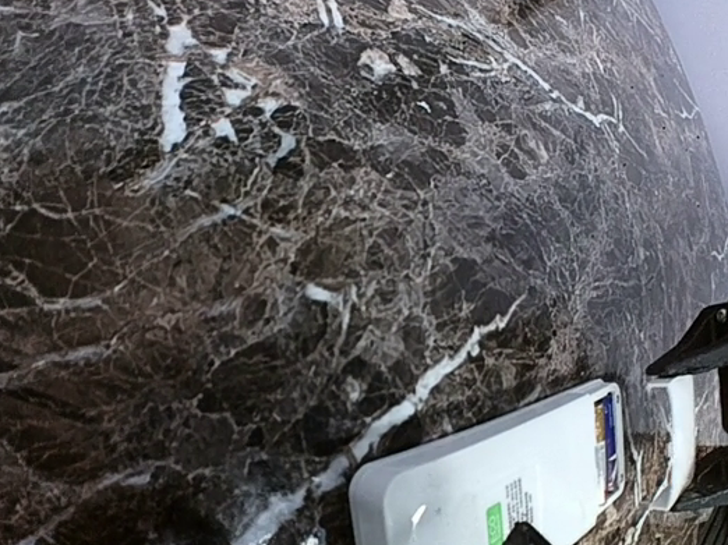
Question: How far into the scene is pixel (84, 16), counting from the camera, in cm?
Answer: around 9.5 centimetres

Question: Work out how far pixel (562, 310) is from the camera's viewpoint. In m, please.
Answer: around 0.188 metres

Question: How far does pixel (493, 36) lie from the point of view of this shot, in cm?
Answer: around 20.2 centimetres

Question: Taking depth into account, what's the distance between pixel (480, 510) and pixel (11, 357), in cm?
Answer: around 11.9 centimetres

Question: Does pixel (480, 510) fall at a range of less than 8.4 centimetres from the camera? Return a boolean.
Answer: false

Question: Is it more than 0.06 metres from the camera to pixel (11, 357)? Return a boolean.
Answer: true

